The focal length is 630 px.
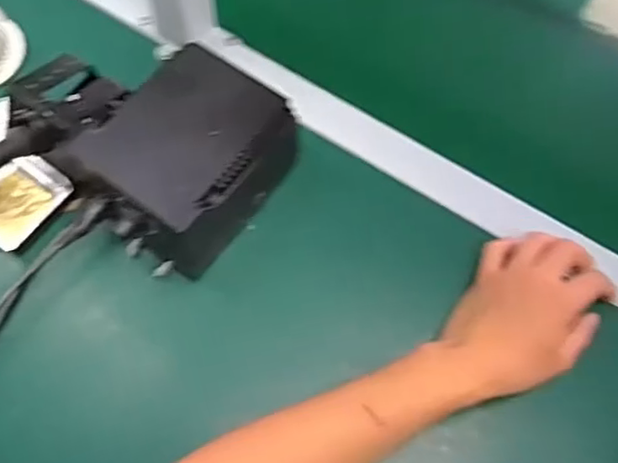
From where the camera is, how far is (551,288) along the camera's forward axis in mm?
481

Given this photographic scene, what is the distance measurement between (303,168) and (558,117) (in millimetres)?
711

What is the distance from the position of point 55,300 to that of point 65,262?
1.28 inches

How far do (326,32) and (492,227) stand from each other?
615 millimetres

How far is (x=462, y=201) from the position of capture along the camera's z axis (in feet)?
1.876

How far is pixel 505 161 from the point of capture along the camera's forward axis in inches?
48.72

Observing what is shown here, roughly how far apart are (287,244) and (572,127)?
730 millimetres

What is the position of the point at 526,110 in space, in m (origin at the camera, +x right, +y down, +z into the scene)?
(0.371, -0.204, 1.143)

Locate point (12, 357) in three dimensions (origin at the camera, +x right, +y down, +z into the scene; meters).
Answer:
(-0.240, 0.102, 0.489)

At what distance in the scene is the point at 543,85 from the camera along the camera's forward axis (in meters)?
1.081

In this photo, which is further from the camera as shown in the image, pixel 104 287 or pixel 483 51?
pixel 483 51

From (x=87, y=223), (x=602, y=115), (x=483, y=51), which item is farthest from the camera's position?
(x=483, y=51)

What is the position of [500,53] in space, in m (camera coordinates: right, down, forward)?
(0.316, -0.294, 1.113)

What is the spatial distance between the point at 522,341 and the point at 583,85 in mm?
690

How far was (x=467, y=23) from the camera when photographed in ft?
3.772

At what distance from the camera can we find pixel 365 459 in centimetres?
42.4

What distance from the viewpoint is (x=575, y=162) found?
1116 millimetres

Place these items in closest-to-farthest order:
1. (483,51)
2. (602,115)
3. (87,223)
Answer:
(87,223), (602,115), (483,51)

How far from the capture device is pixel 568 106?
1077 mm

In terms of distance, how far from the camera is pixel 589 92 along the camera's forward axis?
40.23 inches

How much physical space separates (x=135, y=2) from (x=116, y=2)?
0.021 metres

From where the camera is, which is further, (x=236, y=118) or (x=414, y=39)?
(x=414, y=39)

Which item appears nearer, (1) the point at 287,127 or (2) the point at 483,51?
(1) the point at 287,127
